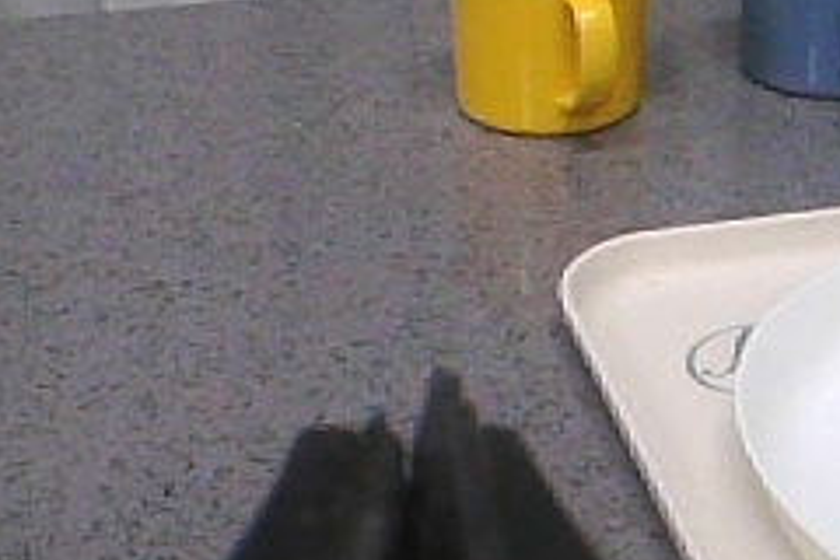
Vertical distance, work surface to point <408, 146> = 0.0 cm
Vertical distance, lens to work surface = 24.0 cm
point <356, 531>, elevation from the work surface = 18.0 cm
